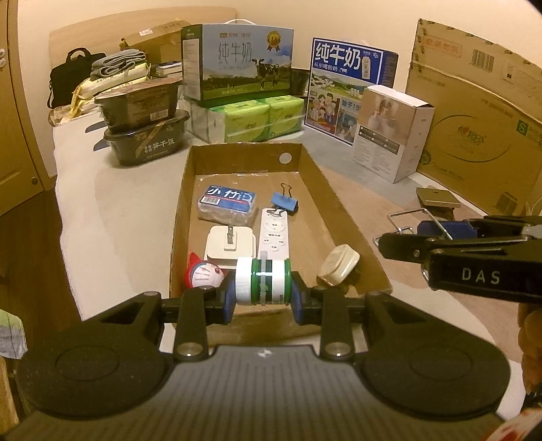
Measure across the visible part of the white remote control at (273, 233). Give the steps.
True span ≈ 3.9 cm
Edges: (259, 233), (287, 233)
Apparent span = 287 - 259 = 28 px
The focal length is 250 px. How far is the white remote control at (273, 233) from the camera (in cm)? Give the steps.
Depth = focal length × true span / apparent span = 250 × 3.9 / 28 = 34.8 cm
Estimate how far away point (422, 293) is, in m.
0.29
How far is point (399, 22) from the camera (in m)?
0.80
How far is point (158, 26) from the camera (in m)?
1.08
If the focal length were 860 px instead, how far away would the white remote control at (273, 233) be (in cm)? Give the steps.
Depth = focal length × true span / apparent span = 860 × 3.9 / 28 = 119.8 cm
